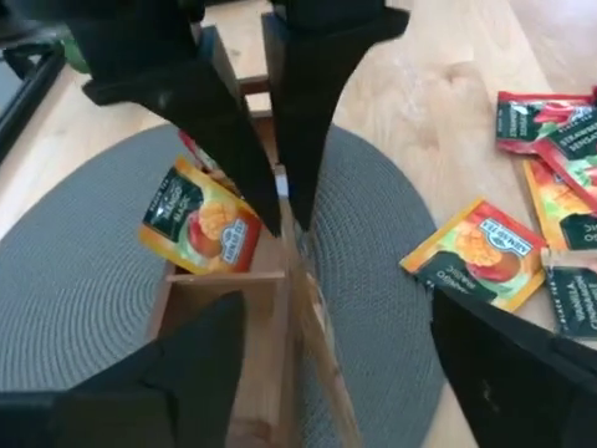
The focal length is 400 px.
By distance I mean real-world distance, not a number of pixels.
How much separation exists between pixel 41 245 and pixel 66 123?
0.560ft

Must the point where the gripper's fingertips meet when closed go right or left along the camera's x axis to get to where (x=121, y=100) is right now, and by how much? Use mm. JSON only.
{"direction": "left", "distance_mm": 48}

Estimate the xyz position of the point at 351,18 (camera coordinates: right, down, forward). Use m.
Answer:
(0.012, -0.046, 0.089)

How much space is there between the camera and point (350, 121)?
34.7 cm

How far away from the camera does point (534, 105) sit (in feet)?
1.004

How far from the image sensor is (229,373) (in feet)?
0.290

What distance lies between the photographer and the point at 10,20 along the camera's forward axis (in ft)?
0.294

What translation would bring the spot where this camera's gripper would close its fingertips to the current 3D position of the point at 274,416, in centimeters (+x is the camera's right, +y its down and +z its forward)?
(-2.1, 6.3, 6.4)

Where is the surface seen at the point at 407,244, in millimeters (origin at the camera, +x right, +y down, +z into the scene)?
(71, 14, 264)

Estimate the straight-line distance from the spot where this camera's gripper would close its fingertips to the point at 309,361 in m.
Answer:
0.135

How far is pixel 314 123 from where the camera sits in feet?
0.359

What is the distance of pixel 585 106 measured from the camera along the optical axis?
11.53 inches

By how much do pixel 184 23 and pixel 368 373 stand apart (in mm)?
196

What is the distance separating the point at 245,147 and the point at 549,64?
0.338 meters

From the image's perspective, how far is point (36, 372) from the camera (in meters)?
0.265

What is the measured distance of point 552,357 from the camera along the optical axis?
0.215 feet

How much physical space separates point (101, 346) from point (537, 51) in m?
0.419

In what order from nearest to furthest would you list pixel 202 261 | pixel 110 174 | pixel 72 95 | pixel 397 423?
pixel 397 423, pixel 202 261, pixel 110 174, pixel 72 95

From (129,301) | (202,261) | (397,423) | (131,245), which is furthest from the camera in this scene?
(131,245)

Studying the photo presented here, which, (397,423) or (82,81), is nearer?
(397,423)

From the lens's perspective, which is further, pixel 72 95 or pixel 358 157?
pixel 72 95

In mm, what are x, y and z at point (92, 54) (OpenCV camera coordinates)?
(-43, -35, 83)

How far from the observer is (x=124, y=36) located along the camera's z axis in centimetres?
8.3

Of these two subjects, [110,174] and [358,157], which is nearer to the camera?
[358,157]

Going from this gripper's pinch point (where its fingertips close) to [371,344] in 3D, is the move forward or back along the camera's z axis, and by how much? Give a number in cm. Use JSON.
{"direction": "forward", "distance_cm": 12.2}

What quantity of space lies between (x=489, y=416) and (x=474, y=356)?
12 mm
